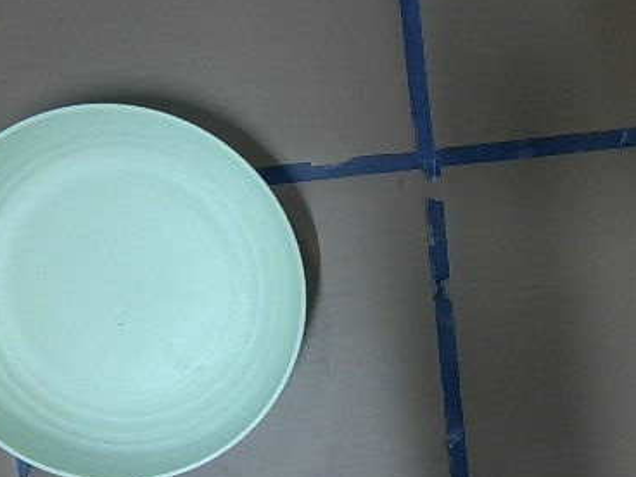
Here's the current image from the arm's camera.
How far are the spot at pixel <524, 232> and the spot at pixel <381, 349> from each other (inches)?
4.0 in or so.
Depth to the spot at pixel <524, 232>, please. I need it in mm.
Looks like 433 mm.
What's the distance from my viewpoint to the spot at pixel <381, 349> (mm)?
Around 447 mm.
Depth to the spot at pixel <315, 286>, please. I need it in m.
Roughly 0.444 m.
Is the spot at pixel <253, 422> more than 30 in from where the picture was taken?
No.
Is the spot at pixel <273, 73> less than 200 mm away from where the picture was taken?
No.
